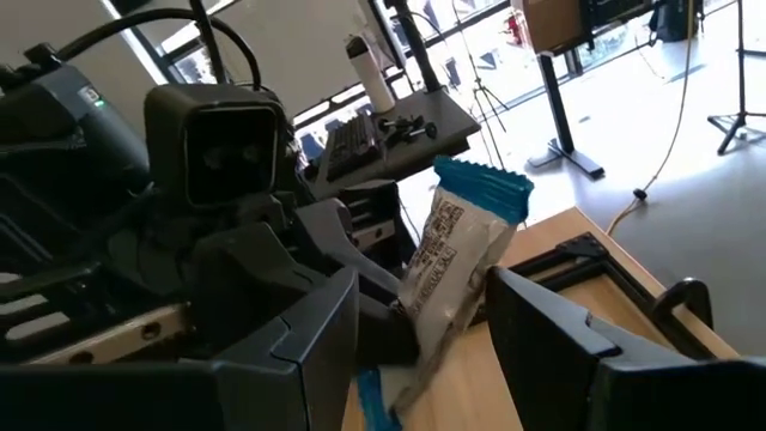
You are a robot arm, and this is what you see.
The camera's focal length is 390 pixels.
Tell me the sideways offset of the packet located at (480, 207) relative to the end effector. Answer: 0.013 m to the right
